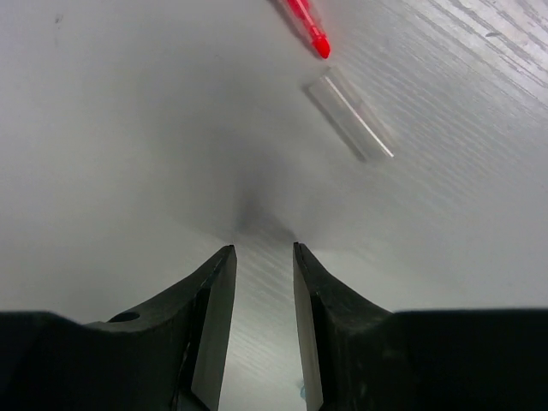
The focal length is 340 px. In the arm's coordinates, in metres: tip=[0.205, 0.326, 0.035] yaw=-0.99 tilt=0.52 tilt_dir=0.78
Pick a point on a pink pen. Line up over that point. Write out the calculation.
Pink pen: pixel (305, 17)
Where the gripper would land: (266, 244)
Error right in the image ≈ 0.017 m
Error up in the image ≈ 0.091 m
Image right, in the arm's axes = (cos(yaw), sin(yaw)) = (cos(-0.99), sin(-0.99)) = (0.549, -0.836)
Image up, in the arm's axes = (-sin(yaw), cos(yaw)) = (0.836, 0.549)
Move = error right × image right + error up × image up = 0.017 × (0.549, -0.836) + 0.091 × (0.836, 0.549) = (0.085, 0.036) m
New position = tip + move = (0.205, 0.326) + (0.085, 0.036) = (0.290, 0.362) m
Length of the move = √(0.085² + 0.036²) = 0.092 m
Lined up before the move (within 0.02 m)? 0.092 ≥ 0.02, so no
